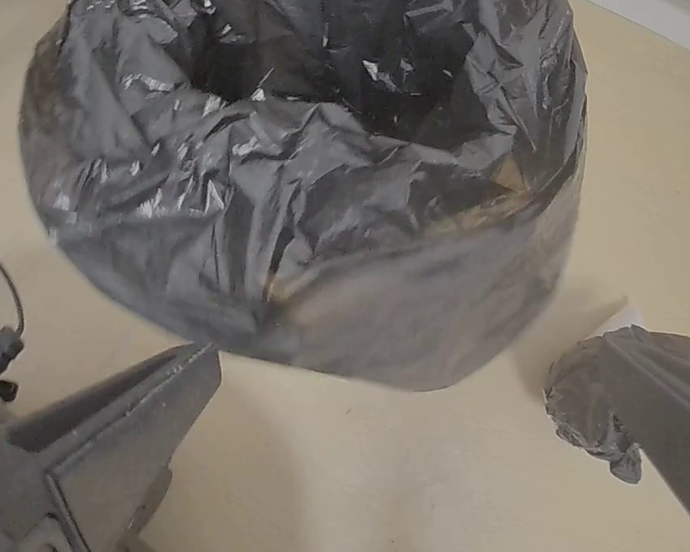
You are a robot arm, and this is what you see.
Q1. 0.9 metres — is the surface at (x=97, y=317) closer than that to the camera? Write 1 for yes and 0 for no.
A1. 1

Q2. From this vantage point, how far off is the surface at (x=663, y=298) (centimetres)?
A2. About 36 centimetres

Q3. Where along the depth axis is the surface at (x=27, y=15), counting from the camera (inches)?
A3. About 19 inches

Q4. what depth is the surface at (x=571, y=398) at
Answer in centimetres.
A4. About 23 centimetres

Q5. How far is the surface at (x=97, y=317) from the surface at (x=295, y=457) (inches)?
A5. About 9 inches

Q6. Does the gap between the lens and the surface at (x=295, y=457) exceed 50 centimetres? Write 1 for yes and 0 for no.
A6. 0

